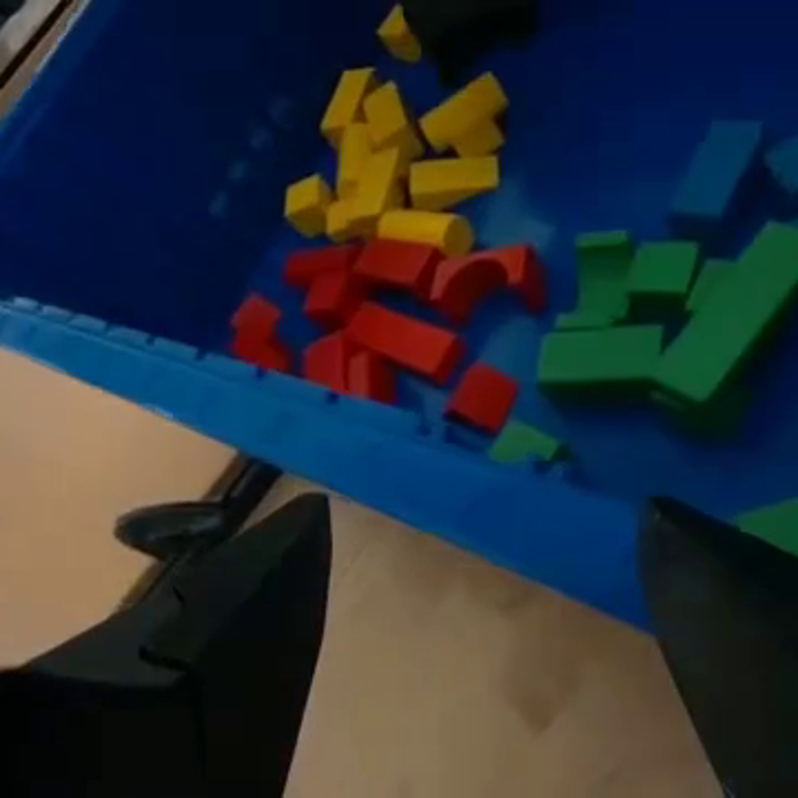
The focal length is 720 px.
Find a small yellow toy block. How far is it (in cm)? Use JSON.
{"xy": [311, 196], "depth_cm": 53.5}
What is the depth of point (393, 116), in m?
0.530
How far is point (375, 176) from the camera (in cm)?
50.9
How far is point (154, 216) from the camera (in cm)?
50.0
